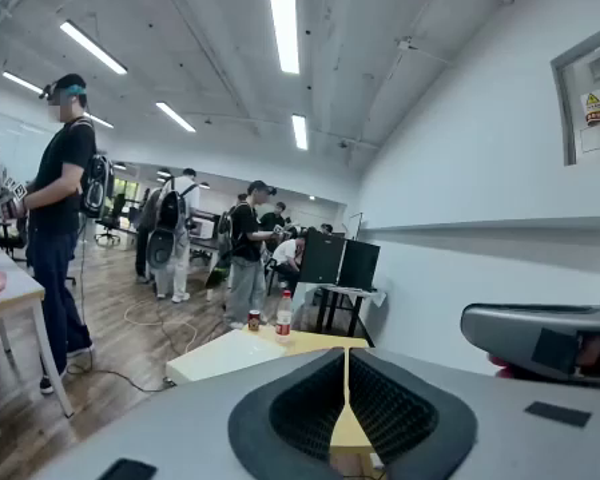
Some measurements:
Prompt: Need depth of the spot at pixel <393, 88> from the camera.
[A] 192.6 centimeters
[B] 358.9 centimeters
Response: A

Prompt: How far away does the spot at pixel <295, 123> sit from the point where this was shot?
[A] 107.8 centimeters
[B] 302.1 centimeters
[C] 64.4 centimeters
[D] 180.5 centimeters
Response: B

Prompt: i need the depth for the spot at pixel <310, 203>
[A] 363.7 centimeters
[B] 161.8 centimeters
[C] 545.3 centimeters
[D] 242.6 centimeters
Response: C

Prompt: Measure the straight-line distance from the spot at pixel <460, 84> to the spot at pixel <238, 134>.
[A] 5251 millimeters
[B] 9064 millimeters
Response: A

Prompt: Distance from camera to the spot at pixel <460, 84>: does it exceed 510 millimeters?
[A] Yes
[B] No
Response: A

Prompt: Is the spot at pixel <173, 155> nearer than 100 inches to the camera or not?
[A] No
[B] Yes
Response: A

